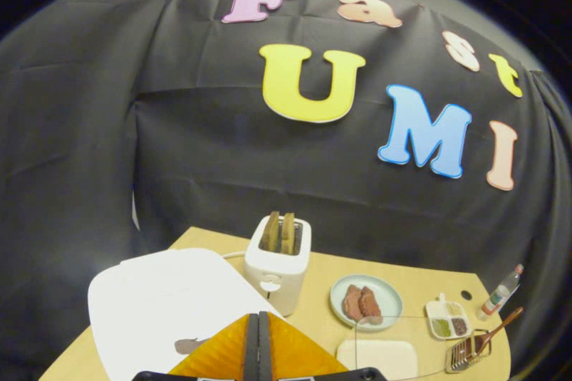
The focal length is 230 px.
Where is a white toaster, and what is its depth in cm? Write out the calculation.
Position in the image: (273, 270)
Edge pixels: (245, 254), (305, 271)
Size in the image = √((305 − 245)² + (271 − 254)²) = 62 px
Actual size ≈ 13.2 cm
Distance from the camera = focal length × actual size / size in the image = 230 × 13.2 / 62 = 49.0 cm
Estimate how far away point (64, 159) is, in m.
0.551
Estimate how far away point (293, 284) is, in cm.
46.3
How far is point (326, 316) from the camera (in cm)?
50.8
